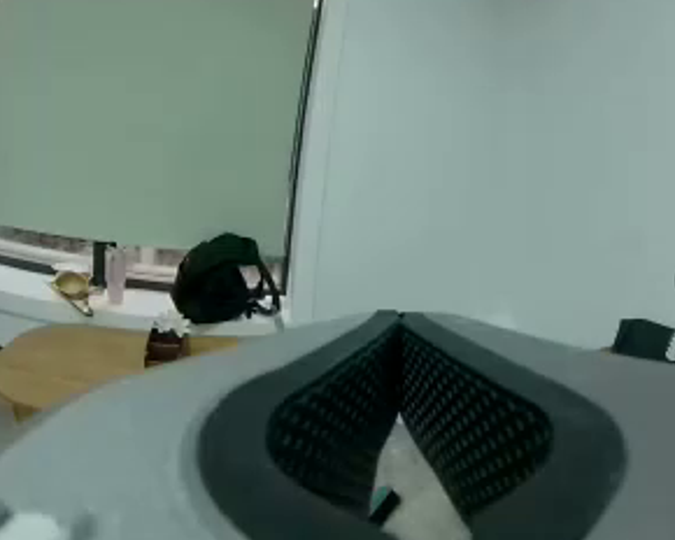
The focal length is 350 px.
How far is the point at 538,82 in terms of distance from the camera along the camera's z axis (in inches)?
53.29

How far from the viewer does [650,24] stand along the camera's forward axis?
30.38 inches

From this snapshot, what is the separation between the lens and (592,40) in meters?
1.031

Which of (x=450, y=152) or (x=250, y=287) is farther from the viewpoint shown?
(x=250, y=287)

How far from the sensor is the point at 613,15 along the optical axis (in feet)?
2.960

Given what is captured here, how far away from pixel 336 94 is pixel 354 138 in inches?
8.57

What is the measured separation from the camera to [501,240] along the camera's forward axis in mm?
1730

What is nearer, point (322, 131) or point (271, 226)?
point (322, 131)

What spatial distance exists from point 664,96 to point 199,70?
6.481 feet

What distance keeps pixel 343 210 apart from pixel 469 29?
1178 mm

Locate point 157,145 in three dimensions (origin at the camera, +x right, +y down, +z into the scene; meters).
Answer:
(-0.851, -0.521, 1.498)

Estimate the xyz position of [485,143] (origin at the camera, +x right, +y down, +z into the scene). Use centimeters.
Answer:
(77.3, -63.3, 164.3)

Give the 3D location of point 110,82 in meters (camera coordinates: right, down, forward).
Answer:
(-1.089, -0.772, 1.355)

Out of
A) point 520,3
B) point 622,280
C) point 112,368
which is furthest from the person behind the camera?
point 520,3

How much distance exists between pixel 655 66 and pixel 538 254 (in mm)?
965

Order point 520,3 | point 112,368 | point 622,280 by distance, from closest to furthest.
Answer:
point 112,368
point 622,280
point 520,3

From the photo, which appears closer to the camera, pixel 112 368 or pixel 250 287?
pixel 112 368

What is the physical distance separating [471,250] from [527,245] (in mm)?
301

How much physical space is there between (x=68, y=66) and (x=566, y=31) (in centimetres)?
238.0

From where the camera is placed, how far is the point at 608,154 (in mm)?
1090

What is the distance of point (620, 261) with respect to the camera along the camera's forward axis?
1.115m

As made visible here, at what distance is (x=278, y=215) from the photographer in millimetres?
1743

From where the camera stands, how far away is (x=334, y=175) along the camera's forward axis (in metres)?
1.512
